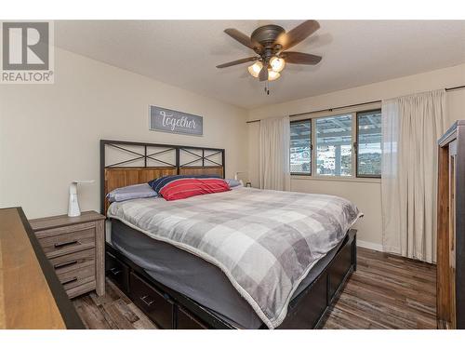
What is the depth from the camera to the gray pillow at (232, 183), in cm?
344.7
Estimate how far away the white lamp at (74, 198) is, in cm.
207.4
